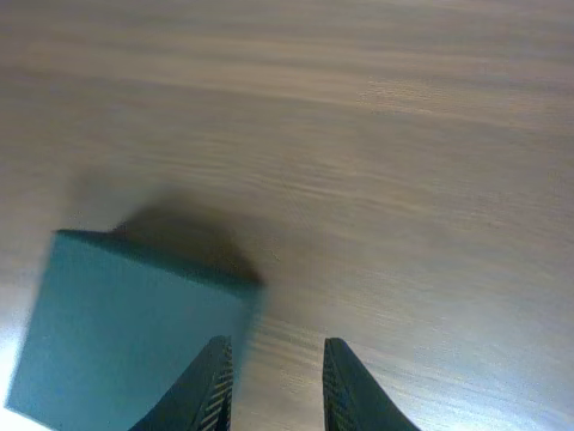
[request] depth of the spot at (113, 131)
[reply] 46.1 centimeters
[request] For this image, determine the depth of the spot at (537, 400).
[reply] 36.6 centimeters
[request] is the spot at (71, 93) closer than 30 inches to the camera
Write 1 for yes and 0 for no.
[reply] 1
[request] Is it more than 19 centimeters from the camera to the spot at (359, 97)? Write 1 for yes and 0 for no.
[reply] 1
